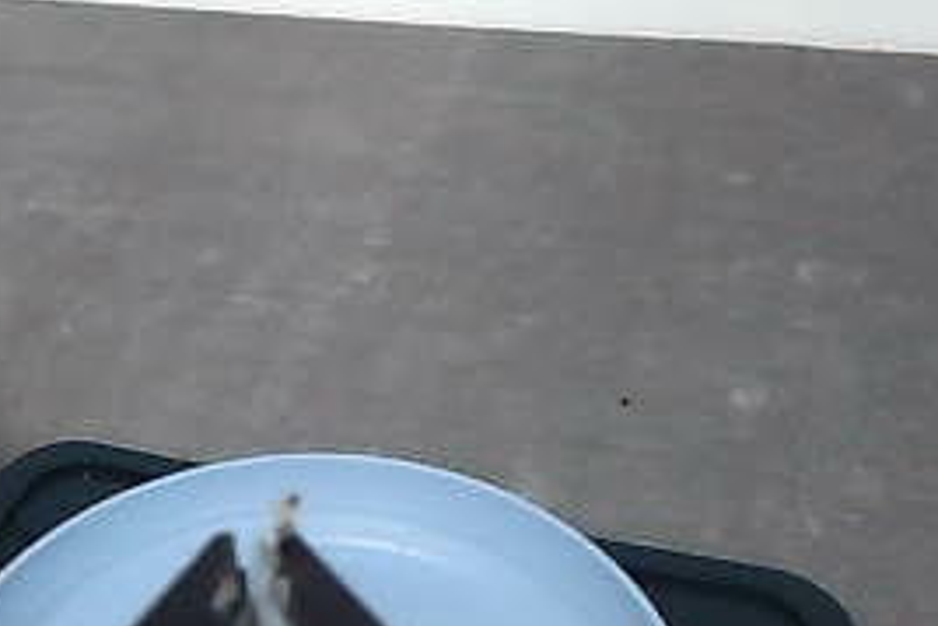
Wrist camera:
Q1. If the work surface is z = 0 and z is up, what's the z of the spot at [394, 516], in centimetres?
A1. roughly 2.2 cm

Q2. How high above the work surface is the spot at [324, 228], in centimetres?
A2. roughly 0.0 cm

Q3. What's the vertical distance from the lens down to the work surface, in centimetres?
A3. roughly 34.7 cm

